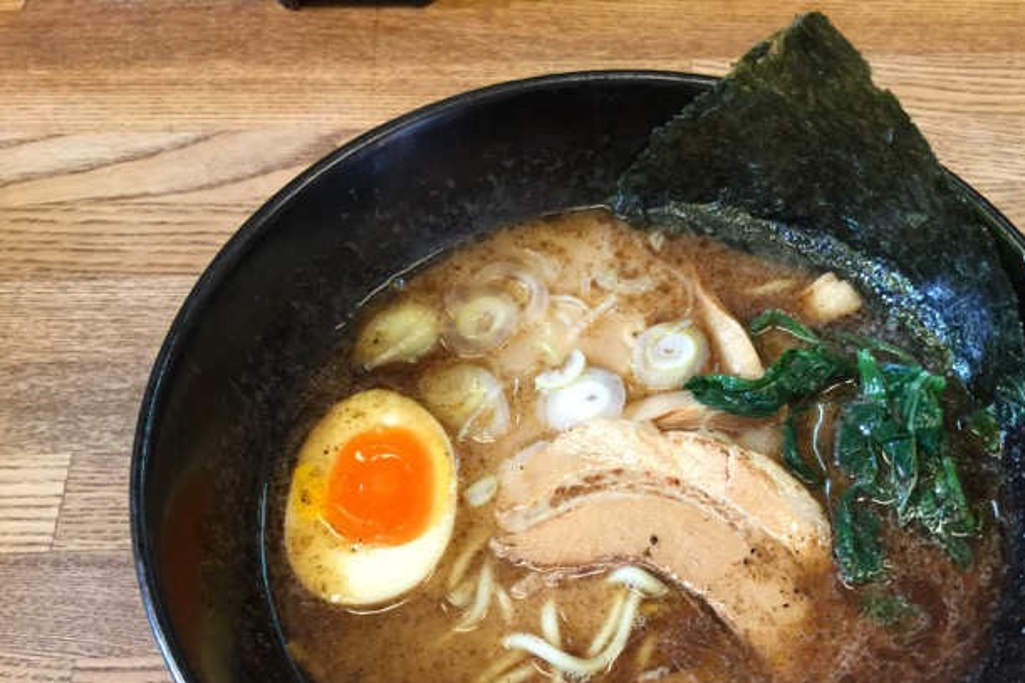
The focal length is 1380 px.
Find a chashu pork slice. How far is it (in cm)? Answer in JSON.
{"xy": [670, 521], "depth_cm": 31.4}
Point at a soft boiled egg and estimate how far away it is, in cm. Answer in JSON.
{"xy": [371, 500], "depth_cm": 31.4}
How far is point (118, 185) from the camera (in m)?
0.37
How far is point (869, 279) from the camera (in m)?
0.34
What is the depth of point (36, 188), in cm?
37.3
